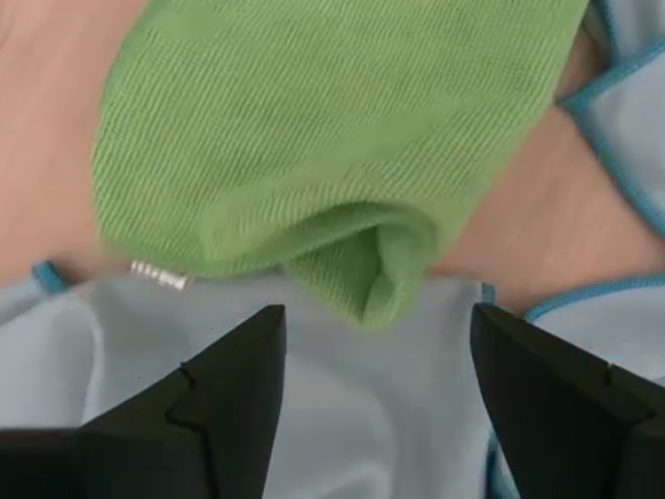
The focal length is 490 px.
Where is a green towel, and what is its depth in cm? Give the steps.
Position in the image: (327, 95)
Edge pixels: (97, 146), (516, 146)
Size in pixels = 516 − 97 = 419 px
Physical size ≈ 14.1 cm
Depth = focal length × physical size / size in pixels = 490 × 14.1 / 419 = 16.5 cm
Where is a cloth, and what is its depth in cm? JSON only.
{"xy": [36, 359], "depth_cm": 15.4}
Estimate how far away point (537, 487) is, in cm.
7.9
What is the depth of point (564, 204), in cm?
20.6
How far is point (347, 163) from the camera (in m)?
0.157
